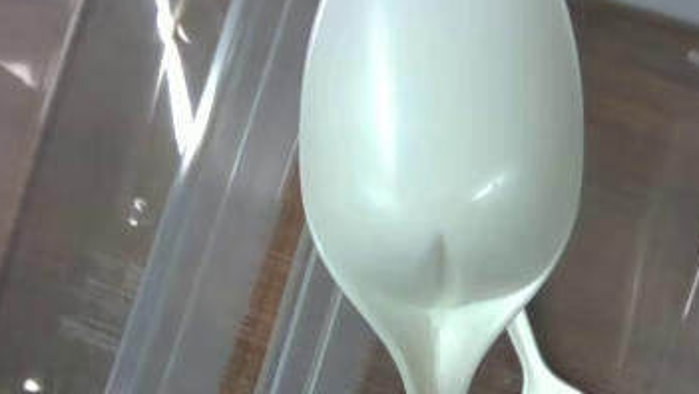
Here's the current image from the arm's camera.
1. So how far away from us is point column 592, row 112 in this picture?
24.2 cm.
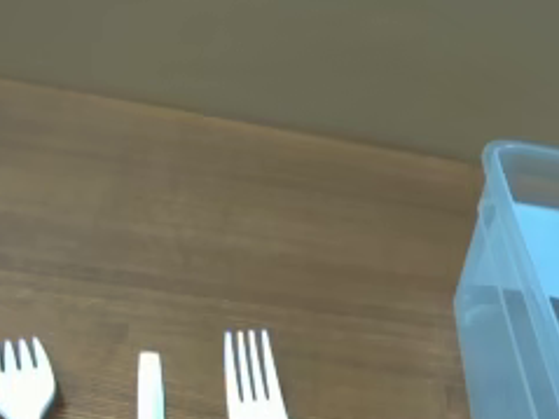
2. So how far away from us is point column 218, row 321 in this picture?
39.8 cm.
